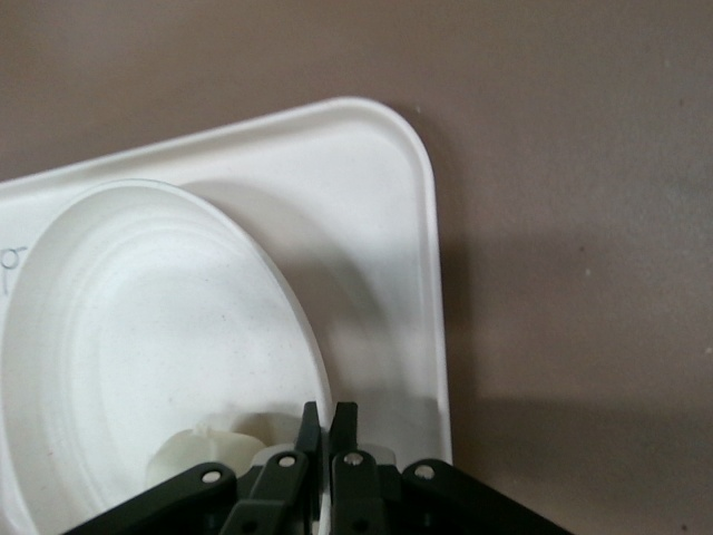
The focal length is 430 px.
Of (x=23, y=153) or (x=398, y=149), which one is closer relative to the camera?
(x=398, y=149)

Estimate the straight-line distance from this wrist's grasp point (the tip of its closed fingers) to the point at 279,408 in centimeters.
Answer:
2.9

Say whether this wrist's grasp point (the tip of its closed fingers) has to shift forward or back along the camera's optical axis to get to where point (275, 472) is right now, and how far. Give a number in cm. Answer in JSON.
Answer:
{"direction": "back", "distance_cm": 5.1}

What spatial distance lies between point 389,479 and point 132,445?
16.3 centimetres

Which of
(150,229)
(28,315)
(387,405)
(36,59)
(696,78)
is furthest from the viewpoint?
(36,59)

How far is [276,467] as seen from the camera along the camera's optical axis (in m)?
0.114

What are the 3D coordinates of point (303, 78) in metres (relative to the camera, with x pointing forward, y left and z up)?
(0.177, 0.023, 0.079)

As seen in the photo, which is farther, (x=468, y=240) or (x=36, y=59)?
(x=36, y=59)

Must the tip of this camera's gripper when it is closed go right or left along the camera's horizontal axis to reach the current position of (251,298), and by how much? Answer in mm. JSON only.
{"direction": "left", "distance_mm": 35}

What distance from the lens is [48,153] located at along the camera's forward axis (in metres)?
0.243

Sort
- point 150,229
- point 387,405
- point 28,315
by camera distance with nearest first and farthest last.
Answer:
point 387,405, point 150,229, point 28,315

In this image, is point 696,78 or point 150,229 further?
point 150,229

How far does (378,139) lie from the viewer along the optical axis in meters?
0.159

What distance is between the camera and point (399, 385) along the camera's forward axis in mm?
159

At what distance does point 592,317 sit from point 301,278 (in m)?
0.106

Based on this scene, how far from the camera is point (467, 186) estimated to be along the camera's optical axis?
0.152 metres

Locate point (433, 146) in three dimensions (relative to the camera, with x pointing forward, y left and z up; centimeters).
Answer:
(15.6, -2.7, 4.4)

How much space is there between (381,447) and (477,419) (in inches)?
1.40

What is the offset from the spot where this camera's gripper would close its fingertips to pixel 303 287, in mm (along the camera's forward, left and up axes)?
(11, 12, 53)

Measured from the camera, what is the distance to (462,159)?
0.152 m

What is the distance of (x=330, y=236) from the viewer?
0.168m

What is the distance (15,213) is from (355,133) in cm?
21.3

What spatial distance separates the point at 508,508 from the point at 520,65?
13.2 centimetres

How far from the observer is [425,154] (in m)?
0.149

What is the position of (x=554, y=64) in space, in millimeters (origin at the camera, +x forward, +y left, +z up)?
(139, -63, 67)

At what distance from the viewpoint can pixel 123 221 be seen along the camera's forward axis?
0.193 meters

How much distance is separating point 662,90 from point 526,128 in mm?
39
